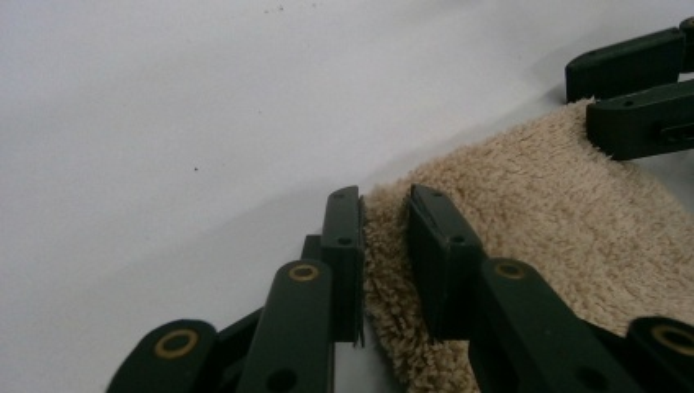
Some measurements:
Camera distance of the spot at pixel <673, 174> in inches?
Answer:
6.4
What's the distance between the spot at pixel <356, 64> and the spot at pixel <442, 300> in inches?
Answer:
4.2
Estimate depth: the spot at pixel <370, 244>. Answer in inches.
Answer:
3.7
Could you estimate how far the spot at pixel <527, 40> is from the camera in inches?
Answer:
7.1
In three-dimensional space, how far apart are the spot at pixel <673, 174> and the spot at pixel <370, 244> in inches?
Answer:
6.4
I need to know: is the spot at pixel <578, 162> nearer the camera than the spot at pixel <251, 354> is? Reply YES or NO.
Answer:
NO
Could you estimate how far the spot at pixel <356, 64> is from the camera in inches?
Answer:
5.8
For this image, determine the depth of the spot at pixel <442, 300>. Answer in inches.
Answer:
2.9
